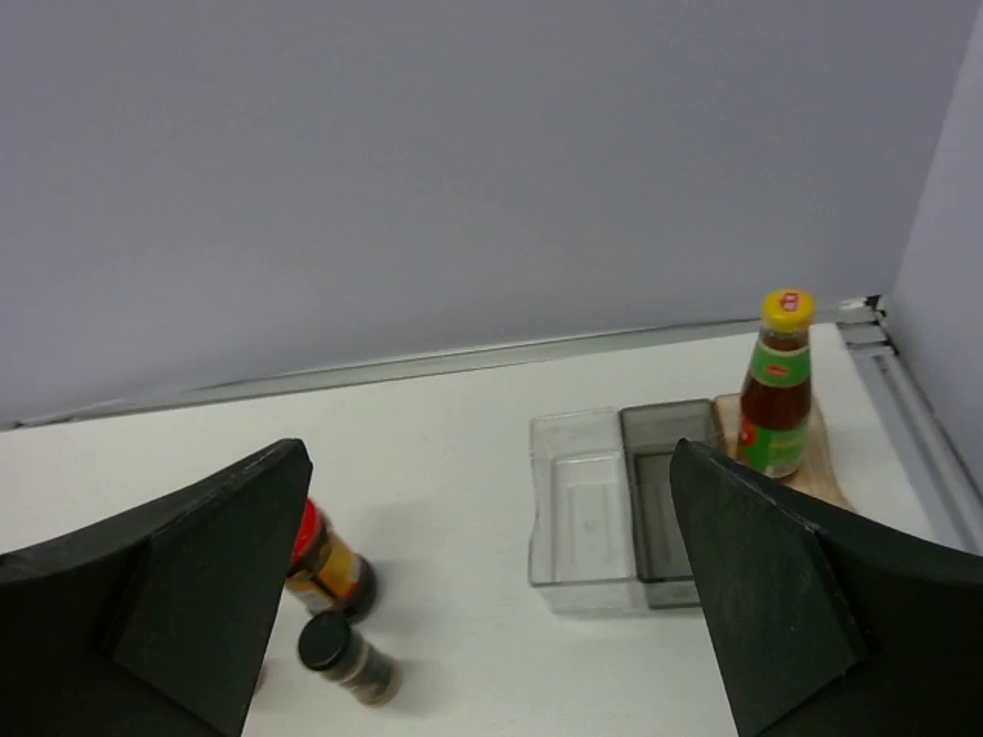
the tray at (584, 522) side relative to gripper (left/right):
Right
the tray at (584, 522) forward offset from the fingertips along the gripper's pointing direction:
16.8 cm
